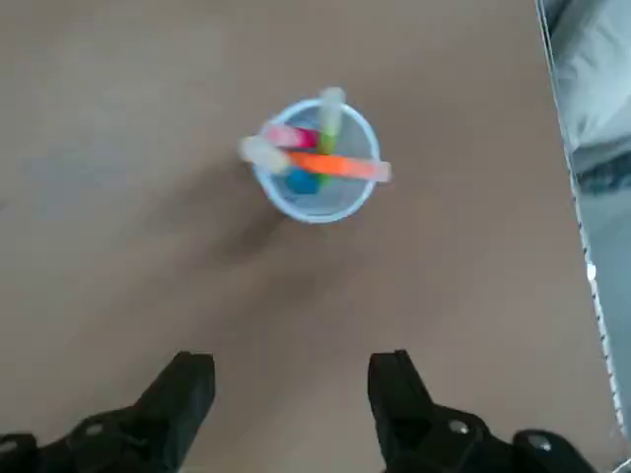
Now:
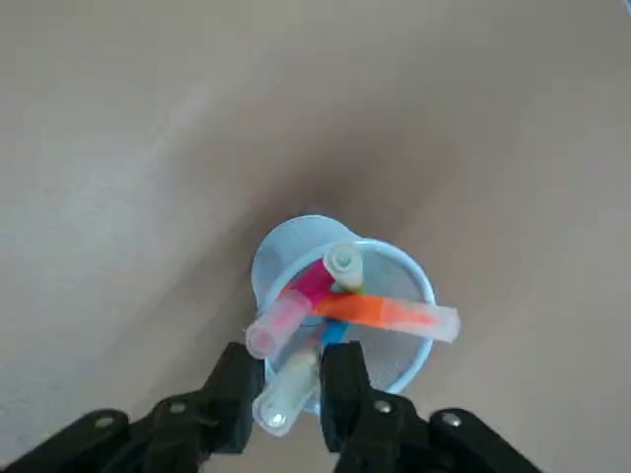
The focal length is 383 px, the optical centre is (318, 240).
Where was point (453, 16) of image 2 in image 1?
[435, 14]
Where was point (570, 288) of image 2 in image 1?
[469, 238]
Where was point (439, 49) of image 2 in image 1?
[421, 33]
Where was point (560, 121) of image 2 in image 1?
[488, 113]
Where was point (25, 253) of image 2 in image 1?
[99, 67]
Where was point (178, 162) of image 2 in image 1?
[228, 42]
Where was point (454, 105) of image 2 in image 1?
[421, 75]
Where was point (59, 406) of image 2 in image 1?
[82, 193]
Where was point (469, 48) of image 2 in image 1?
[441, 40]
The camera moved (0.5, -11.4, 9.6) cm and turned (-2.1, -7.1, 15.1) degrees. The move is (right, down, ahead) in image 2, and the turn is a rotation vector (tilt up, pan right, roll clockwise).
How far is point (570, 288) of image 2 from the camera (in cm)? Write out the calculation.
Same point in image 1: (469, 238)
Lens distortion: small
Without the rotation = (469, 238) rotated by (2.1, 7.1, -15.1) degrees = (519, 175)
Parallax in y = 175 − 288 = -113 px
Pixels from centre = 175 − 240 = -65 px
Depth = (focal length × move down − pixels from centre × move ahead) / parallax = (383 × (-11.4) − (-65) × 9.6) / (-113) = (-4366.2 − (-624)) / (-113) = -3742.2 / (-113) = 33.1 cm
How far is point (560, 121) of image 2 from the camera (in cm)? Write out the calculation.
Same point in image 1: (488, 113)
Lens distortion: small
Without the rotation = (488, 113) rotated by (2.1, 7.1, -15.1) degrees = (506, 39)
Parallax in y = 39 − 121 = -82 px
Pixels from centre = 39 − 240 = -201 px
Depth = (focal length × move down − pixels from centre × move ahead) / parallax = (383 × (-11.4) − (-201) × 9.6) / (-82) = (-4366.2 − (-1929.6)) / (-82) = -2436.6 / (-82) = 29.7 cm
